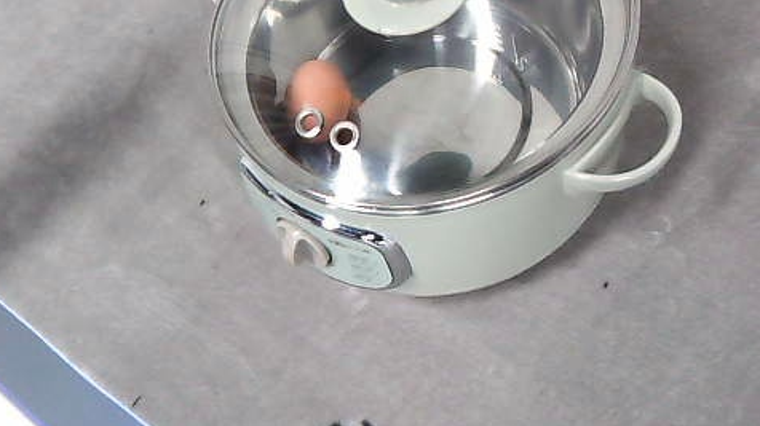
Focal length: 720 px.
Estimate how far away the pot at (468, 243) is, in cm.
39.0
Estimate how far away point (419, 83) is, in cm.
52.4
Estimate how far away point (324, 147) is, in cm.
42.4
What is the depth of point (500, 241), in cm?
40.6
